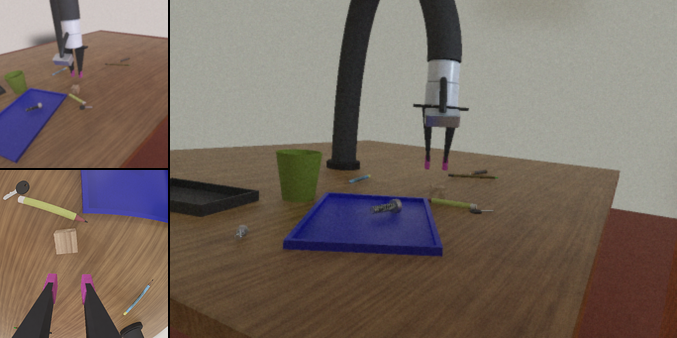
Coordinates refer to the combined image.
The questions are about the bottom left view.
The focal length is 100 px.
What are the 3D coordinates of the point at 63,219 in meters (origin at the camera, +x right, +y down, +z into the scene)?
(-0.027, -0.048, 0.135)

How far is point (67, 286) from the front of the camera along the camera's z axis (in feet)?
0.59

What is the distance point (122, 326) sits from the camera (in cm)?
27.4

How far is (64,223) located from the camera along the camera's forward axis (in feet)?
0.45

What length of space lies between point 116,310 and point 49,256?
0.681 feet

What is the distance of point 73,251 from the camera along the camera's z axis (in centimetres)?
12.6

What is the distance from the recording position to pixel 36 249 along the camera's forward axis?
0.15m

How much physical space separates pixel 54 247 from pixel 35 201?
0.237ft

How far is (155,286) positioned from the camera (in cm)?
21.7

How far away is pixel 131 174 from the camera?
116 millimetres

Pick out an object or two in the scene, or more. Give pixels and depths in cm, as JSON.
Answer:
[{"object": "key", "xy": [18, 189], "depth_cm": 10.5}, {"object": "pen", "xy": [50, 208], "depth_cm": 11.8}, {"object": "pencil", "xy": [138, 298], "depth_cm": 21.5}, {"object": "cube", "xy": [65, 241], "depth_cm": 12.0}]

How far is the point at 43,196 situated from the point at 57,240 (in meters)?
0.07

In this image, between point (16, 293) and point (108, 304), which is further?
point (108, 304)

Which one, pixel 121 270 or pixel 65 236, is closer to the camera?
pixel 65 236

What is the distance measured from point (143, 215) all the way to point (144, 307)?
0.26 metres

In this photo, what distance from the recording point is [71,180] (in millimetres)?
115

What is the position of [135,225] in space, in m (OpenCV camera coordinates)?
(0.084, -0.044, 0.151)

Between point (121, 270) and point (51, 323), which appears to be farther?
point (51, 323)
